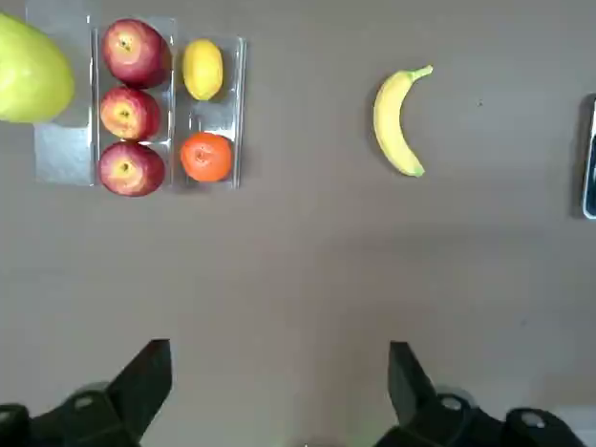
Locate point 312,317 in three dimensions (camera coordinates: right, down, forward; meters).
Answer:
(0.027, 0.170, 0.670)

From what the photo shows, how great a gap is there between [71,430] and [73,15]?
0.533m

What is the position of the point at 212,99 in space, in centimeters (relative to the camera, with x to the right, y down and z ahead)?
(-13.6, -19.8, 59.3)

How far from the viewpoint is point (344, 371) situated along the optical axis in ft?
2.256

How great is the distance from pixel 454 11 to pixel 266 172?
388 mm

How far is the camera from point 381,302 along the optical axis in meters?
0.662

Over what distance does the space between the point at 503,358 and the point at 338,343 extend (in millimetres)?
309

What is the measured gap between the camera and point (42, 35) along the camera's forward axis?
404 millimetres

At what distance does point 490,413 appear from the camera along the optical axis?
0.697m

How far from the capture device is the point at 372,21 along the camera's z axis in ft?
1.898

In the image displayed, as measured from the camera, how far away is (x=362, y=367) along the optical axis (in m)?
0.685

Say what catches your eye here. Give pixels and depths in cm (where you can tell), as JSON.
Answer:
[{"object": "banana", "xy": [394, 120], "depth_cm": 57.7}, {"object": "scale", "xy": [594, 155]}]

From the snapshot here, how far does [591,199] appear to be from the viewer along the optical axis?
1.974 feet

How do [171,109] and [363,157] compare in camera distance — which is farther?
[363,157]

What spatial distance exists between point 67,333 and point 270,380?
389 mm

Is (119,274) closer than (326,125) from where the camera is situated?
No

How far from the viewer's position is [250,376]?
69.4cm
